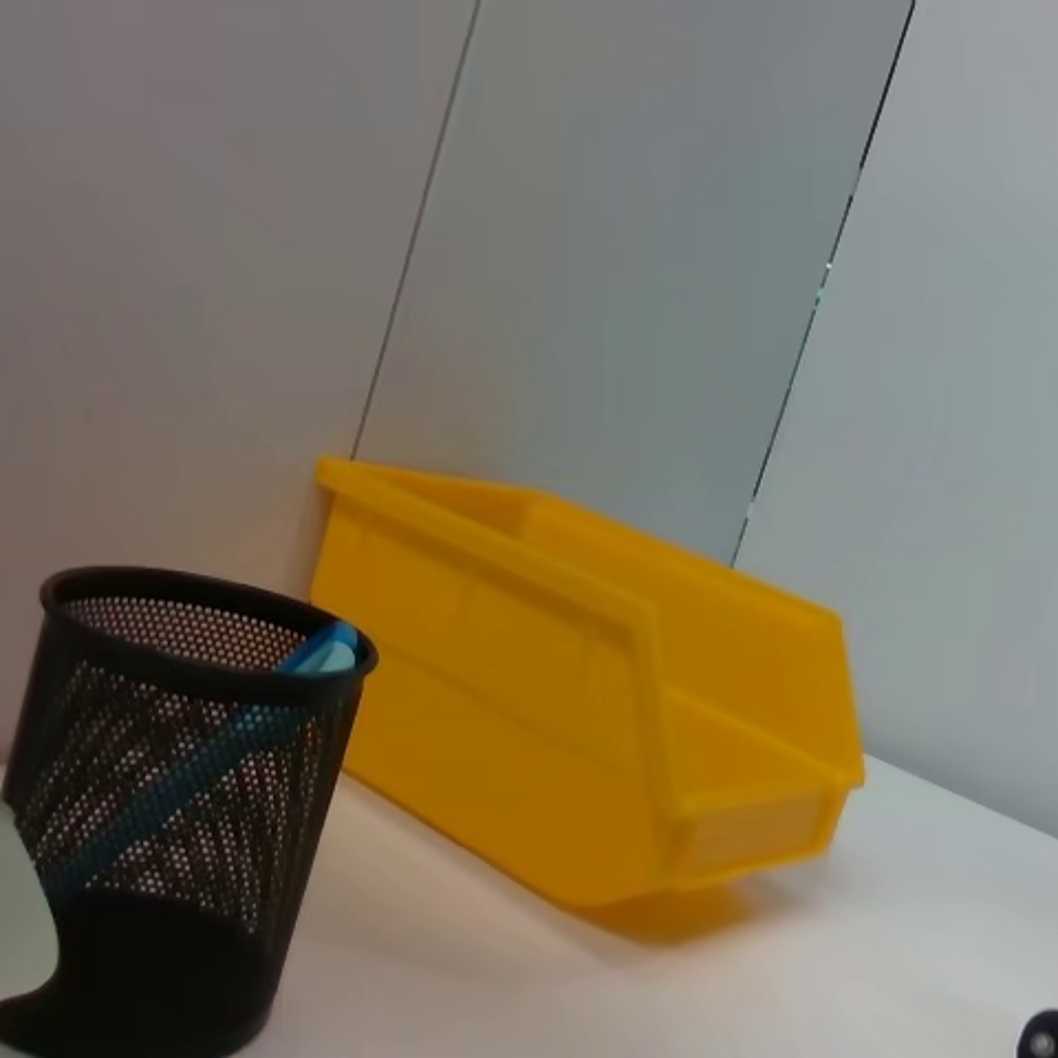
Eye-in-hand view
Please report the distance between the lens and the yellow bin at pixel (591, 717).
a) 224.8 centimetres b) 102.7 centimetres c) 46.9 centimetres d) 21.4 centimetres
c)
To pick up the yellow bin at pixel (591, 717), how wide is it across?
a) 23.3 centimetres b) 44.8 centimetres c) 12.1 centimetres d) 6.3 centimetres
a)
